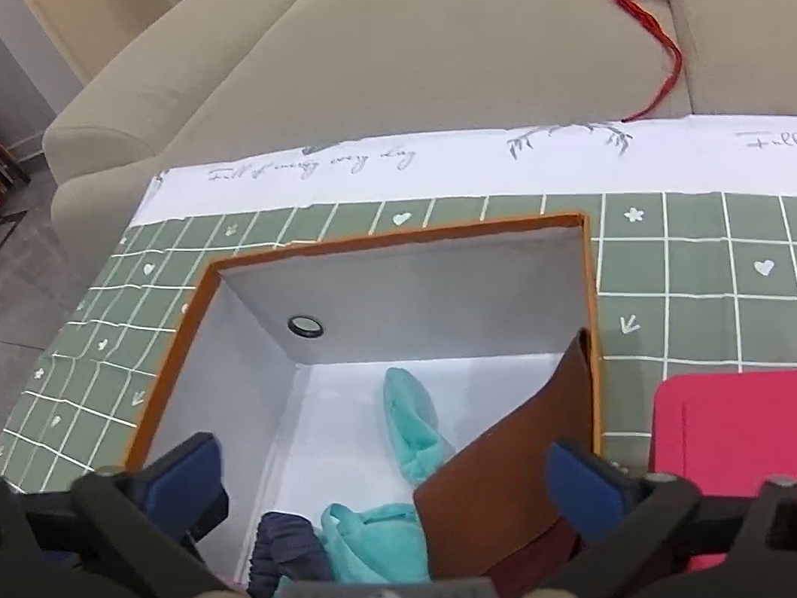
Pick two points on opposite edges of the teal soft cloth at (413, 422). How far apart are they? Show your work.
Real size ≈ 3.0 cm
Endpoints: (387, 434), (436, 413)
Size in pixels = √((436 - 387)² + (434 - 413)²) = 53 px
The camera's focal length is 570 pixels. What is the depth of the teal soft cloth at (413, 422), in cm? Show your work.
Depth = focal length · real size / size in pixels = 570 · 3.0 / 53 = 32.3 cm
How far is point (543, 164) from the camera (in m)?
0.436
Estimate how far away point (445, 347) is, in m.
0.340
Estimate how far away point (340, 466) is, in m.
0.332
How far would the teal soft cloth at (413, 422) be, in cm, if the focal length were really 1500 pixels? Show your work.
Depth = focal length · real size / size in pixels = 1500 · 3.0 / 53 = 84.9 cm
